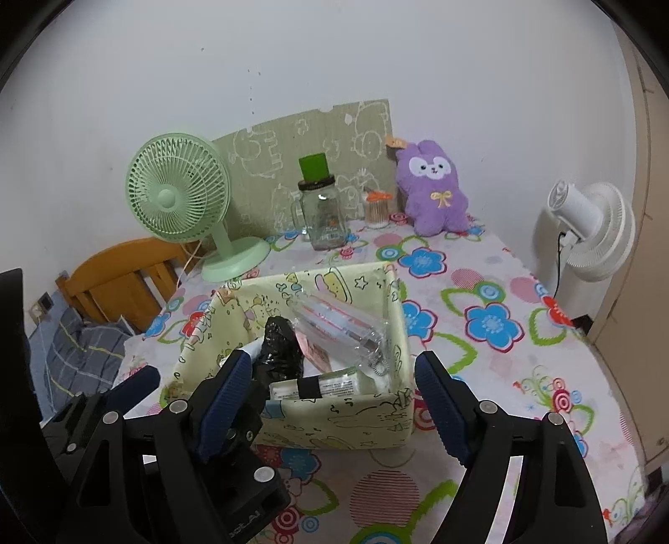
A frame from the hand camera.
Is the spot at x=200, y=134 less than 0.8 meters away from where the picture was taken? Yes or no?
Yes
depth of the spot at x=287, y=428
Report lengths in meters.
About 0.169 meters
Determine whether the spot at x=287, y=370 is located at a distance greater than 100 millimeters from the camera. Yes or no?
Yes
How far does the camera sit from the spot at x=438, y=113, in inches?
About 18.0 inches
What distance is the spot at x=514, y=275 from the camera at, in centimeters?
About 33.4 centimeters
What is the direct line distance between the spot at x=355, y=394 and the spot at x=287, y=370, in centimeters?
About 9.1 centimeters
